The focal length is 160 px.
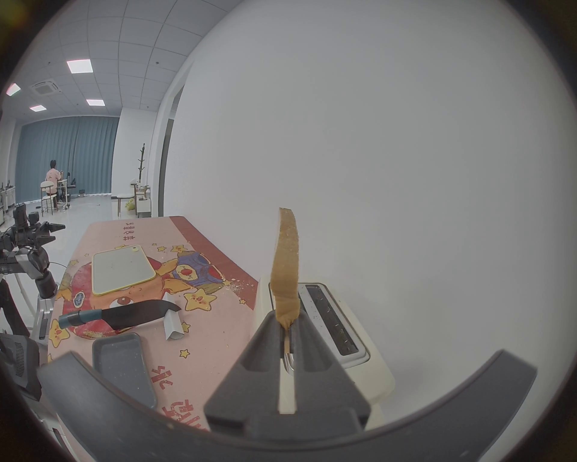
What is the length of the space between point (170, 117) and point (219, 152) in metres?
3.268

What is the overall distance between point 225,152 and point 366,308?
0.686 m

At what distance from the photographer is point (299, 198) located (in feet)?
1.176

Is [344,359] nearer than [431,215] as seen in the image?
Yes

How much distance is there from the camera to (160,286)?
1.110 ft

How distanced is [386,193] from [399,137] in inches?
4.25

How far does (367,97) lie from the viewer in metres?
0.234

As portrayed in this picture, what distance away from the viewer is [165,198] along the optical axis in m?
1.361

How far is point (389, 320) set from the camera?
0.811 ft

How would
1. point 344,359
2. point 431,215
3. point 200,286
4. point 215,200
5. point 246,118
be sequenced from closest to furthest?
point 344,359 < point 431,215 < point 200,286 < point 246,118 < point 215,200

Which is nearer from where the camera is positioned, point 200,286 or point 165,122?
point 200,286

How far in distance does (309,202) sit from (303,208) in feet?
0.065

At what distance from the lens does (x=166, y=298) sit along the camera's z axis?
0.282 m

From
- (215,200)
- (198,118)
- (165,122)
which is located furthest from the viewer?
(165,122)

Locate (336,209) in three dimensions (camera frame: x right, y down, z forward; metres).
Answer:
(0.097, -0.043, 0.306)

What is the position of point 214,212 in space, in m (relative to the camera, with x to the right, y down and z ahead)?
(-0.313, -0.080, 0.623)

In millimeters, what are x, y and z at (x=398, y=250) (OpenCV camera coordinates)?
(192, 34, 238)

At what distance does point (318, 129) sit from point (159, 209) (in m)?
3.390

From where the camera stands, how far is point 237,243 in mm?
530

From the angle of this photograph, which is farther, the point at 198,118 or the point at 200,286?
the point at 198,118

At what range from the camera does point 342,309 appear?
208mm

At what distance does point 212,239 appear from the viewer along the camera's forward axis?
0.656m

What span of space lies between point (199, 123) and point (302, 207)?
3.009ft
